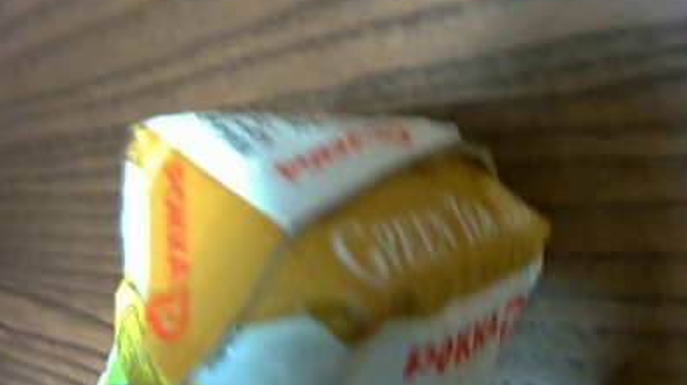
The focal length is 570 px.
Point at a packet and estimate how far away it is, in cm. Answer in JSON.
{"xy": [333, 245], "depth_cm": 6.0}
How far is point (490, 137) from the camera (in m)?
0.10
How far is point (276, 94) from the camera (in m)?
0.11
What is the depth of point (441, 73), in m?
0.10
